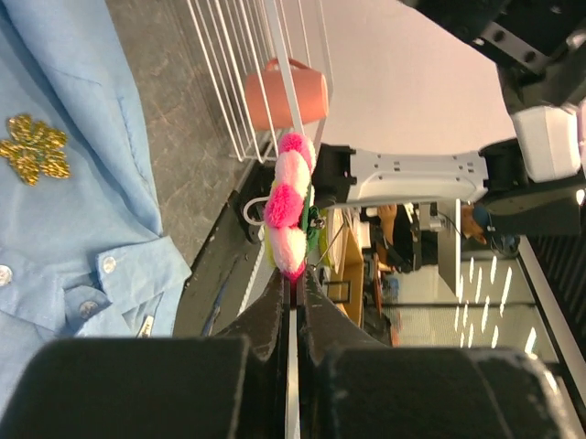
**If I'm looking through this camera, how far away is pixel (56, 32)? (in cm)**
The camera sees pixel (56, 32) at a depth of 20.2 centimetres.

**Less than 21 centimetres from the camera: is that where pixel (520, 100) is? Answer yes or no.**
no

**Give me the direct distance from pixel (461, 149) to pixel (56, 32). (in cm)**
The distance of pixel (461, 149) from pixel (56, 32) is about 78.5 centimetres.

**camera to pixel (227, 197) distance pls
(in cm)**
Pixel (227, 197) is at a depth of 47.7 centimetres.

